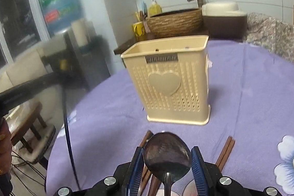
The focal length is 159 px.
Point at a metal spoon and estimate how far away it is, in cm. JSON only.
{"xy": [167, 153], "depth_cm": 10.9}
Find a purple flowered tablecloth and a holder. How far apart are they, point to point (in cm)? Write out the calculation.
Purple flowered tablecloth: pixel (270, 104), depth ≈ 29.9 cm
Holder: pixel (174, 83), depth ≈ 25.6 cm
Offset in the image plane ≈ 21.9 cm
Depth offset = 29.9 − 25.6 = 4.3 cm
Total distance = √(offset in the image plane² + depth offset²) = √(21.9² + 4.3²) = 22.3 cm
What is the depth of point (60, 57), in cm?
83.7
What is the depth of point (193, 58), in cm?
21.6
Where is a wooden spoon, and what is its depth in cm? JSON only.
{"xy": [152, 192], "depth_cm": 21.4}
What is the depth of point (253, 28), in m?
0.687
